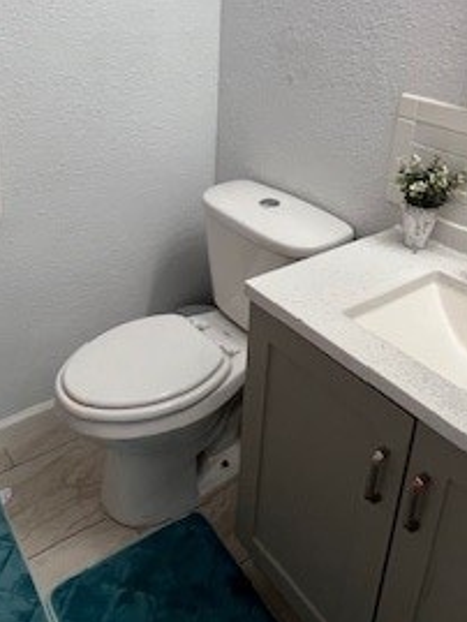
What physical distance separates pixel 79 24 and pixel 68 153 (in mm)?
335

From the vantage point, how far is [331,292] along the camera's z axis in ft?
3.78

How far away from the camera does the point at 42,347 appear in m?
1.82

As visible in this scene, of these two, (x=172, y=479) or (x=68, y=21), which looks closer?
(x=68, y=21)

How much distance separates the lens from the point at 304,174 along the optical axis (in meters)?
1.59

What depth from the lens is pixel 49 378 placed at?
6.23 ft

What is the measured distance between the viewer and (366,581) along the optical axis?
1.17m

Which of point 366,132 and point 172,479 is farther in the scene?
point 172,479

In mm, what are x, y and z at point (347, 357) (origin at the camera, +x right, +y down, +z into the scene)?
(171, 59, 1008)

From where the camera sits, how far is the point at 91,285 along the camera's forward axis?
1.82 meters

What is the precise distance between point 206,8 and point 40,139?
1.95 feet

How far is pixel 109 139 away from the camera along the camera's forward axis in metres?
1.62

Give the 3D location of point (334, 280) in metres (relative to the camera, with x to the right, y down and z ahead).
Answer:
(0.18, -0.07, 1.19)

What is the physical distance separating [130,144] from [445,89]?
841mm

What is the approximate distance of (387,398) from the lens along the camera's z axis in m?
0.98

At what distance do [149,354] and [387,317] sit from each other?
1.99ft

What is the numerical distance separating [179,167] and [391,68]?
0.73 m

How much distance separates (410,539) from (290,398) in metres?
0.29

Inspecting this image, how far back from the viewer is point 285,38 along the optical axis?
4.85ft

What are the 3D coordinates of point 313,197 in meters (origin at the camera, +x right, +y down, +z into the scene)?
(0.20, -0.31, 1.59)
